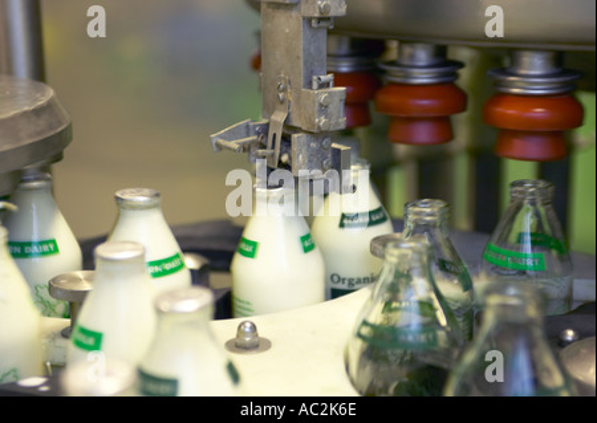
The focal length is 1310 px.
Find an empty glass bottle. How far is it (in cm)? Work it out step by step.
Location: (403, 329)
Opposite edges: (396, 395), (414, 238)
Size in pixels = √((414 - 396)² + (395 - 238)²) = 158 px
True size ≈ 10.9 cm
Distance from the camera = focal length × true size / size in pixels = 1310 × 10.9 / 158 = 90.4 cm
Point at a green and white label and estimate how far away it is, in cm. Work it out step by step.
Location: (398, 337)
Opposite edges: (357, 333), (437, 340)
Size in pixels = √((437 - 357)² + (340 - 333)²) = 80 px
True size ≈ 5.5 cm
Distance from the camera = focal length × true size / size in pixels = 1310 × 5.5 / 80 = 90.1 cm
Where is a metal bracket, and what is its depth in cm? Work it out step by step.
Location: (277, 122)
Opposite edges: (269, 166), (285, 77)
Size in pixels = √((285 - 269)² + (166 - 77)²) = 90 px
True size ≈ 7.7 cm
Distance from the camera = focal length × true size / size in pixels = 1310 × 7.7 / 90 = 112.1 cm
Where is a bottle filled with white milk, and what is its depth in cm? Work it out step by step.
Location: (41, 240)
Opposite edges: (29, 173), (55, 316)
Size in pixels = √((55 - 29)² + (316 - 173)²) = 145 px
True size ≈ 12.3 cm
Distance from the camera = focal length × true size / size in pixels = 1310 × 12.3 / 145 = 111.1 cm
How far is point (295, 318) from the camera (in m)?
1.054
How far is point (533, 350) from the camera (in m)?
0.812
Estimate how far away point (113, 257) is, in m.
0.857
